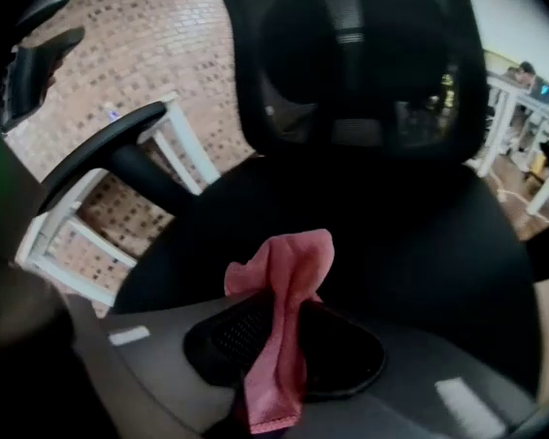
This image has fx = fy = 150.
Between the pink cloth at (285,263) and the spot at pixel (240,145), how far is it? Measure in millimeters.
Around 1413 mm
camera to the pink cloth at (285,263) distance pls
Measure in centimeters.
Around 10.4 cm
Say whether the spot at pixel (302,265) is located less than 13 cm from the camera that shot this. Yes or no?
Yes
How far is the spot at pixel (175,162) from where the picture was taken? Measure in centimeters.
Around 87.1 cm
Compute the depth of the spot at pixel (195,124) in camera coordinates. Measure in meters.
Around 0.913 m
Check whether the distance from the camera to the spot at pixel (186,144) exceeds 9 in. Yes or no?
Yes
